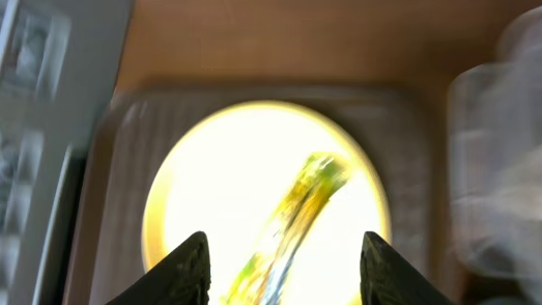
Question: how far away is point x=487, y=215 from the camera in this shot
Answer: approx. 22.0cm

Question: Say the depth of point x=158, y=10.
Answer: approx. 32.7cm

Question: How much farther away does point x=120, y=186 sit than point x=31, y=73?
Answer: approx. 5.5cm

